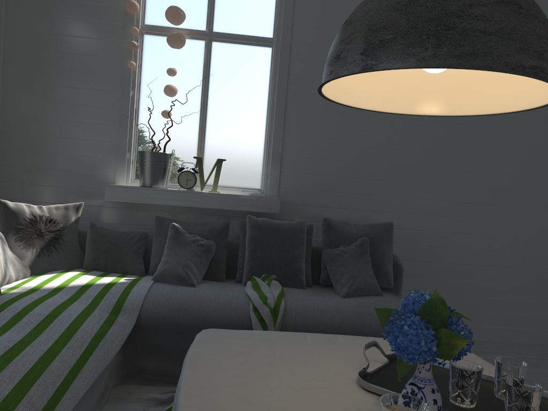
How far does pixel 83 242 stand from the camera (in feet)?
12.8

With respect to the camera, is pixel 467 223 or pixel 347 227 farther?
pixel 467 223

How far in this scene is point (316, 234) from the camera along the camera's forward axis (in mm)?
4452

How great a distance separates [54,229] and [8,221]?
326mm

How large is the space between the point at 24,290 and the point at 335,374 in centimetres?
224

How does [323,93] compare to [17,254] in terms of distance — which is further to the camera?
[17,254]

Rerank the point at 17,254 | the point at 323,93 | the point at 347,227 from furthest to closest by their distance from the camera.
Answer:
the point at 347,227
the point at 17,254
the point at 323,93

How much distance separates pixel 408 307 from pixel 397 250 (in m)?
3.34

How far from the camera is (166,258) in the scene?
362 centimetres

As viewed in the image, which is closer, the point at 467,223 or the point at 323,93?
the point at 323,93

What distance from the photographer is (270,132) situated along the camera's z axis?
438 cm

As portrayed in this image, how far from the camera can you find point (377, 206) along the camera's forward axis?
14.7 ft

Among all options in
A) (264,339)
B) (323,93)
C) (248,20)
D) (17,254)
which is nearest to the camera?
(323,93)

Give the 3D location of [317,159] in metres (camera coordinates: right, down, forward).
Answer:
(0.40, -0.51, 4.41)

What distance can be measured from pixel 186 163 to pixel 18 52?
172cm

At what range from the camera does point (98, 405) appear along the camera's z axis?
2.62 metres

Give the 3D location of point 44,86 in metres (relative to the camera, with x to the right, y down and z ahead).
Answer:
(-2.02, -1.12, 4.18)

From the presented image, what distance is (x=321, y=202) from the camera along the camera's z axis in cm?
444

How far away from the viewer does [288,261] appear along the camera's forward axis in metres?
3.75

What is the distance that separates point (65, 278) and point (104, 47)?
82.7 inches

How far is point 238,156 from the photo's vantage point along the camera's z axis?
14.5 ft

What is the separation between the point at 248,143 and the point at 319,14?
4.37 feet

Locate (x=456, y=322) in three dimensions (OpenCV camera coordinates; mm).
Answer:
(471, 281, 1223)
